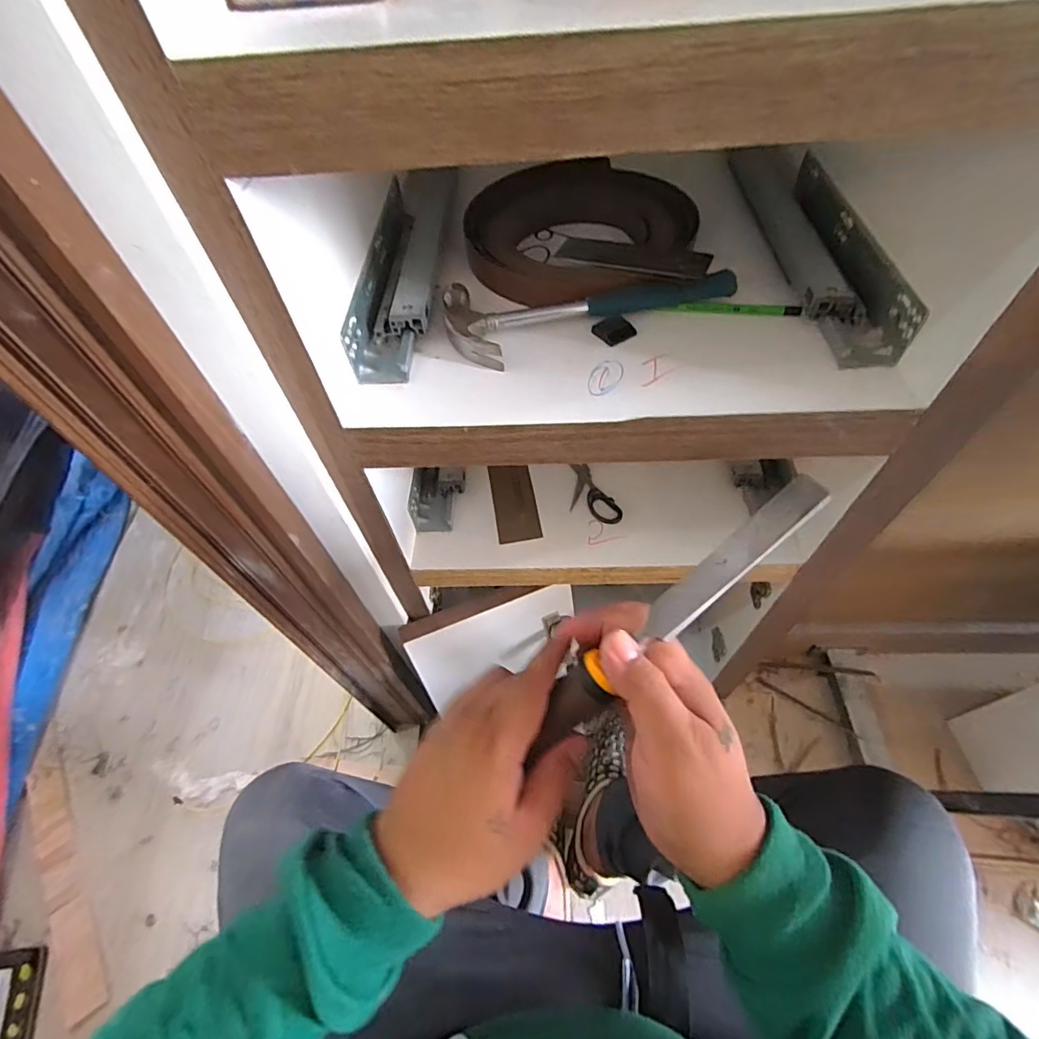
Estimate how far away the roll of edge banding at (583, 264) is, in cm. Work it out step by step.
Endpoints: (465, 250), (696, 204)
True span ≈ 23.3 cm
Span in pixels = √((696 - 465)² + (250 - 204)²) = 236 px
Focal length ≈ 510 px
Depth = focal length × true span / span in pixels = 510 × 23.3 / 236 = 50.4 cm
